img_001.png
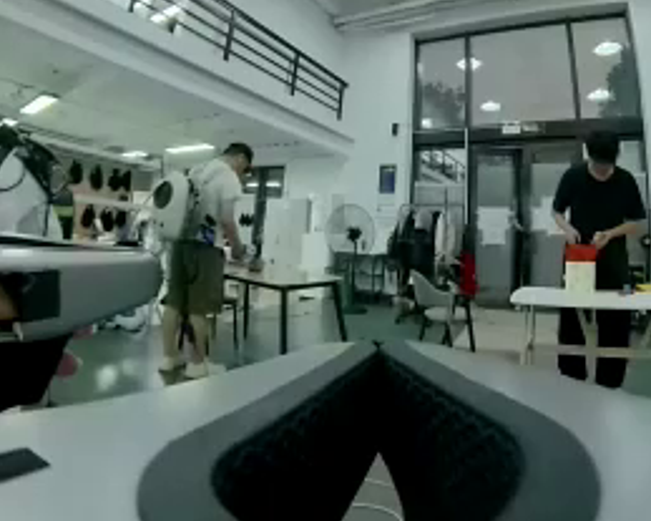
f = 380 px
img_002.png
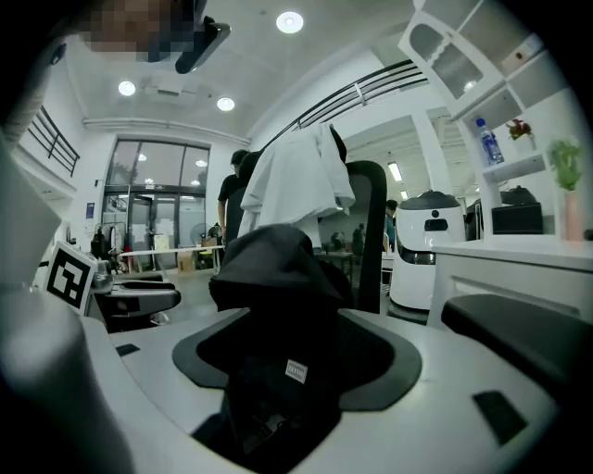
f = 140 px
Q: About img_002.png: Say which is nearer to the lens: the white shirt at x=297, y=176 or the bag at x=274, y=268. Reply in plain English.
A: The bag is closest.
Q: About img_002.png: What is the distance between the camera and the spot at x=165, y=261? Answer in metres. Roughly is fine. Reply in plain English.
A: Its depth is about 3.4 m.
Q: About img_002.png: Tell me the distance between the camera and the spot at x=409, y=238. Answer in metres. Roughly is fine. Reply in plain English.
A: 0.8 m, roughly.
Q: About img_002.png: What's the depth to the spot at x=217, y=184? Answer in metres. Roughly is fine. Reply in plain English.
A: I'd say 4.3 m.
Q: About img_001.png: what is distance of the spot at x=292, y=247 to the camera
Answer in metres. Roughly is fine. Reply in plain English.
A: Roughly 5.9 m from the viewpoint.
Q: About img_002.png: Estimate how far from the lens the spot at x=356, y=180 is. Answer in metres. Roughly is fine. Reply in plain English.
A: 0.3 m or so.
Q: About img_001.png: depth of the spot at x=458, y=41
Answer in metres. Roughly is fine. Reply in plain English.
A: The depth is 5.1 m.
